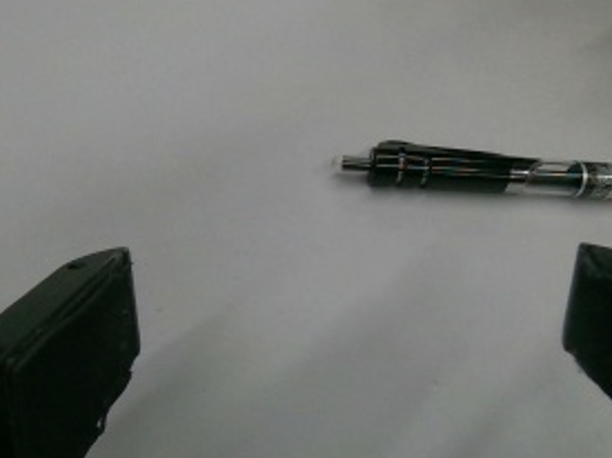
Could you check which is nearer to the camera, point <584, 156> or point <145, 178>? -> Point <145, 178>.
If I'm looking through this camera, how far away is point <270, 101> (centimetres)? -> 17.2 cm.
camera to point <588, 265> distance pls
(in centimetres) -> 7.7 cm.
How much distance separates the camera from point <292, 345> (centimetres)? -> 12.3 cm.
Estimate depth: point <54, 281>. (in centimetres) -> 7.9 cm.
Give an estimate of the distance between point <127, 38> and point <145, 178>. (in centimetres) -> 7.0 cm.
